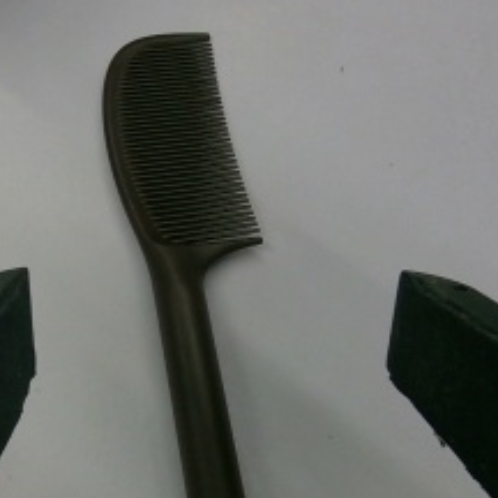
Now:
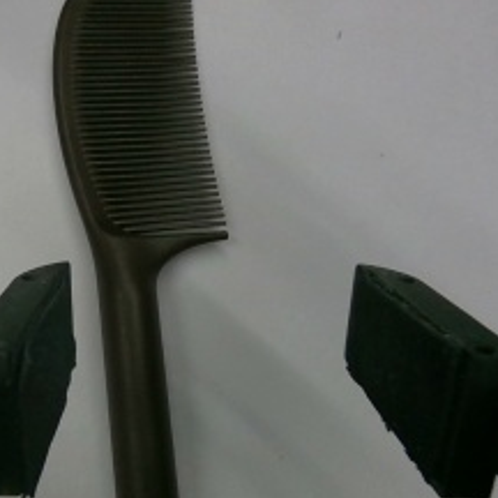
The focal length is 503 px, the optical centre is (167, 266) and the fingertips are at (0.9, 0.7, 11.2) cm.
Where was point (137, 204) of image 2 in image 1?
[180, 217]
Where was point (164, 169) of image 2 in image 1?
[202, 188]
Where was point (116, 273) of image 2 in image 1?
[168, 279]
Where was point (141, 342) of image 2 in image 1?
[196, 341]
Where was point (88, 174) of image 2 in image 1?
[136, 192]
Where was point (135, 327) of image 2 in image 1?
[188, 323]
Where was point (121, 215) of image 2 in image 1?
[167, 227]
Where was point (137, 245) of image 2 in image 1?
[183, 253]
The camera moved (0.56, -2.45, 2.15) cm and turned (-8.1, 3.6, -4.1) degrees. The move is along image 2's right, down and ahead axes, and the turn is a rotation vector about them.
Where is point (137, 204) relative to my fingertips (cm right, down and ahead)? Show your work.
Same point in image 1: (180, 217)
Lens distortion: small
Without the rotation = (180, 217) rotated by (8.1, -3.6, 4.1) degrees = (154, 144)
Disparity in y = 144 - 204 = -60 px
Pixels from centre = 144 - 266 = -122 px
Depth = (focal length * move down - pixels from centre * move ahead) / disparity = (503 * (-2.45) - (-122) * 2.15) / (-60) = (-1232.35 - (-262.3)) / (-60) = -970.05 / (-60) = 16.2 cm
Right of the camera = (x - centre x) * depth / focal length = (137 - 167) * 16.2 / 503 = -1.0 cm
Down from the camera = (y - centre y) * depth / focal length = (204 - 266) * 16.2 / 503 = -2.0 cm
From the fingertips = (right, down, depth) - fingertips = (-1.0, -2.0, 16.2) - (0.9, 0.7, 11.2) = (-1.9, -2.7, 5.0) cm
If I closed now, would that point be between the fingertips? no
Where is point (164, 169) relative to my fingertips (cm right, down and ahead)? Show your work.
Same point in image 1: (202, 188)
Lens distortion: small
Without the rotation = (202, 188) rotated by (8.1, -3.6, 4.1) degrees = (179, 115)
Disparity in y = 115 - 169 = -54 px
Pixels from centre = 115 - 266 = -151 px
Depth = (focal length * move down - pixels from centre * move ahead) / disparity = (503 * (-2.45) - (-151) * 2.15) / (-54) = (-1232.35 - (-324.65)) / (-54) = -907.7 / (-54) = 16.8 cm
Right of the camera = (x - centre x) * depth / focal length = (164 - 167) * 16.8 / 503 = -0.1 cm
Down from the camera = (y - centre y) * depth / focal length = (169 - 266) * 16.8 / 503 = -3.2 cm
From the fingertips = (right, down, depth) - fingertips = (-0.1, -3.2, 16.8) - (0.9, 0.7, 11.2) = (-1.0, -3.9, 5.6) cm
If I closed now, would that point be between the fingertips? no
